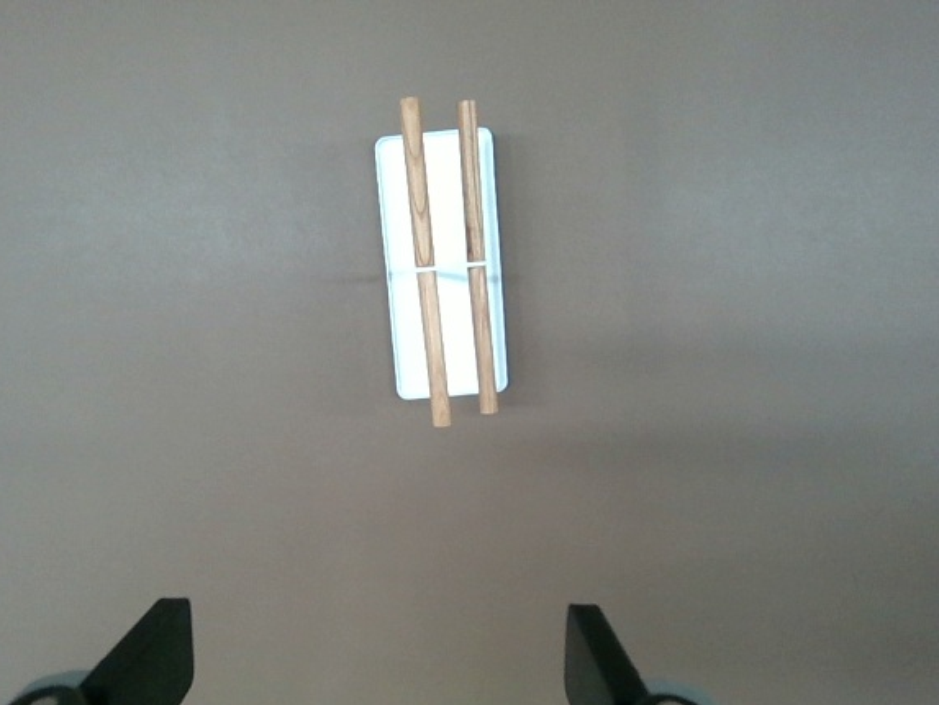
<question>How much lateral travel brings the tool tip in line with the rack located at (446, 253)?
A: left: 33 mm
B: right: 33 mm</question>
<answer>B</answer>
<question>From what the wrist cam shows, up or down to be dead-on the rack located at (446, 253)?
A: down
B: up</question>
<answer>B</answer>
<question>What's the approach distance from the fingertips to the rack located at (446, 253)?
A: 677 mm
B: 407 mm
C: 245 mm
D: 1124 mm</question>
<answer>B</answer>
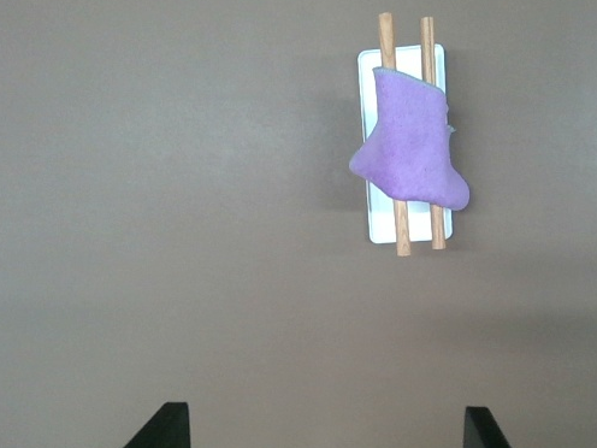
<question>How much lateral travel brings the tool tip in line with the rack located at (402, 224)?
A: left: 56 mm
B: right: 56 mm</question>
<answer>B</answer>
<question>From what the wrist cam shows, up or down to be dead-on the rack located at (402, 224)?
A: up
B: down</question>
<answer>A</answer>
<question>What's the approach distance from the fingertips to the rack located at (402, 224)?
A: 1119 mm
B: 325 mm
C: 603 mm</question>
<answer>B</answer>
